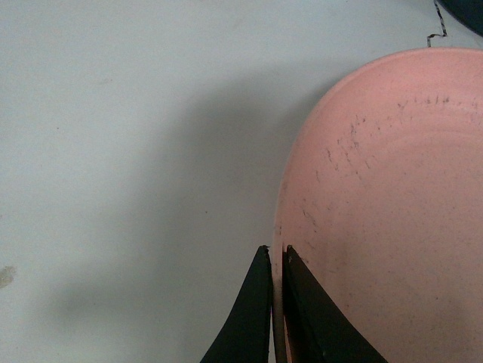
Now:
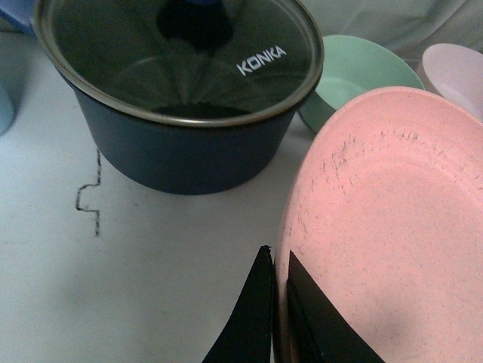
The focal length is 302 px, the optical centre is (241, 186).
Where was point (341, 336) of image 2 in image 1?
on the gripper
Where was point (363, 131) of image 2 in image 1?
moved
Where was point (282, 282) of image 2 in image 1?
on the gripper
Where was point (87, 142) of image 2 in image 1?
out of view
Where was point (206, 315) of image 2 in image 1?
out of view
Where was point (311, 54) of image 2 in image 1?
out of view
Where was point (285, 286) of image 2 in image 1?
on the gripper
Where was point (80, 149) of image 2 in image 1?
out of view
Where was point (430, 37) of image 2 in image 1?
out of view
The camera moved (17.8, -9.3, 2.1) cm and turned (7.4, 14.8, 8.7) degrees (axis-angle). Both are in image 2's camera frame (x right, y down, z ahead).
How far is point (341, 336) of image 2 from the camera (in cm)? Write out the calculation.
Same point in image 1: it moves with the camera, so can't triangulate
Depth ≈ 6.4 cm
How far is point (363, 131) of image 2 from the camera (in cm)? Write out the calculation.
Same point in image 1: it moved, so can't triangulate
Depth ≈ 15.1 cm
